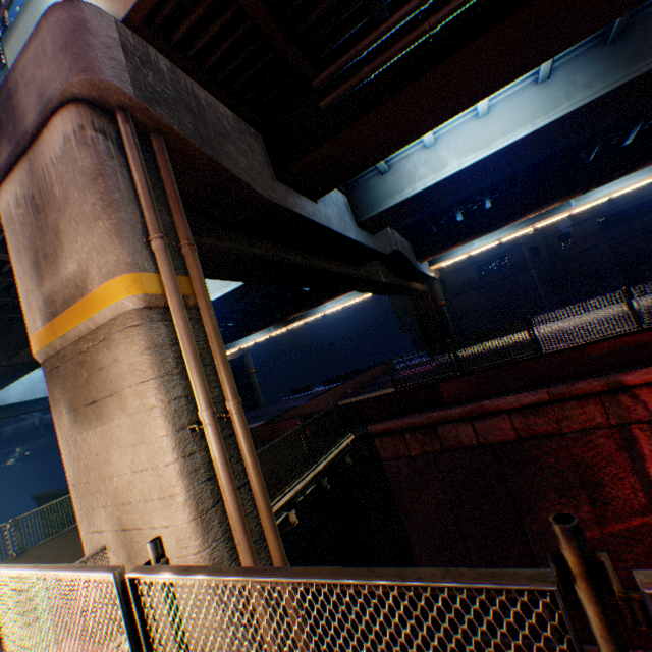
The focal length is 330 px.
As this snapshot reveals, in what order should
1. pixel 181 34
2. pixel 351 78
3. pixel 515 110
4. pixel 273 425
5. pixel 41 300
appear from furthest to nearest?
pixel 273 425, pixel 515 110, pixel 351 78, pixel 181 34, pixel 41 300

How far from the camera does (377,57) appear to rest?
689 centimetres

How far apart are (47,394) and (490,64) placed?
3148 cm

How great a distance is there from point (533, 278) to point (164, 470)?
1689 inches

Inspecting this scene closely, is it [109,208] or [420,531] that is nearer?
[109,208]

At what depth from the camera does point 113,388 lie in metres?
4.80

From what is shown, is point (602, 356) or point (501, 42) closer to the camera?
point (501, 42)

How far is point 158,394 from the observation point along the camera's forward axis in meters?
4.51

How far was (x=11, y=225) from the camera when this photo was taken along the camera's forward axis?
5.86 m

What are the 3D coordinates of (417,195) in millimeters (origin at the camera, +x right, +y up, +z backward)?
(3387, 4863, -12109)

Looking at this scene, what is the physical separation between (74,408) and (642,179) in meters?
31.5

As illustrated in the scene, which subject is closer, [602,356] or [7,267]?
[602,356]

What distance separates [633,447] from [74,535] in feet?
57.3

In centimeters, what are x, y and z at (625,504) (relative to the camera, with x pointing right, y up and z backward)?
(853, -510, -930)

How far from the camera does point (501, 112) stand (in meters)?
10.6

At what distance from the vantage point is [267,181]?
777 cm

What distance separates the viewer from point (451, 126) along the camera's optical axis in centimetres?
1123

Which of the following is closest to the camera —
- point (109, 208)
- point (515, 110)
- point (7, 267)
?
point (109, 208)

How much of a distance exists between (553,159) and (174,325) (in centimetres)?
2049

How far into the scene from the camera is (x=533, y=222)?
2422 centimetres

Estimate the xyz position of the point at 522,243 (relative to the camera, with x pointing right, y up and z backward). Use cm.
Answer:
(2292, 958, -3809)

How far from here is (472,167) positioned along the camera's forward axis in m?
11.3

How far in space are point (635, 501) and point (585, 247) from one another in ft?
116
